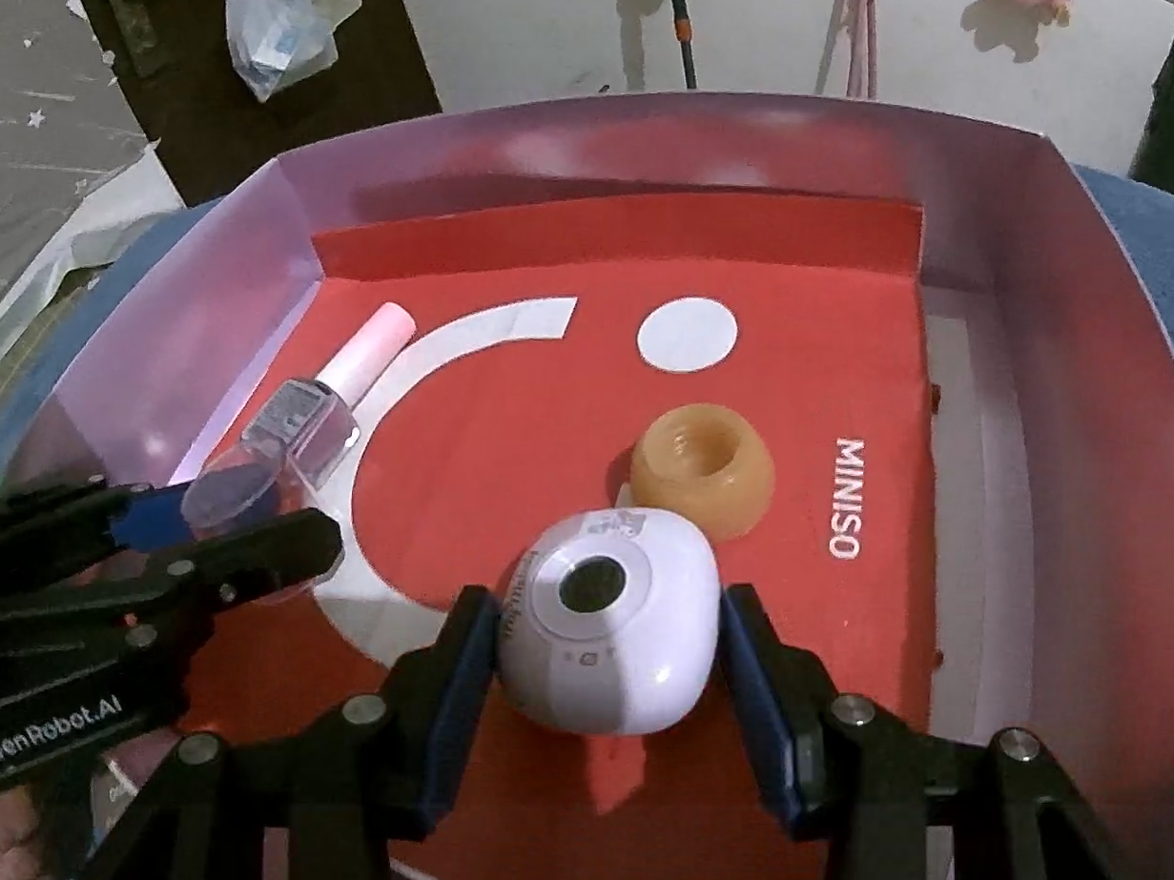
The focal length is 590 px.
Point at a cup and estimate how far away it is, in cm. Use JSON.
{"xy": [242, 501], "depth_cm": 14.1}
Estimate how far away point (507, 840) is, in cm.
10.8
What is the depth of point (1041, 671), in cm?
10.0
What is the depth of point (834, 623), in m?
0.124
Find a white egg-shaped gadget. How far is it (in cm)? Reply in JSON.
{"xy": [614, 629], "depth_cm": 10.4}
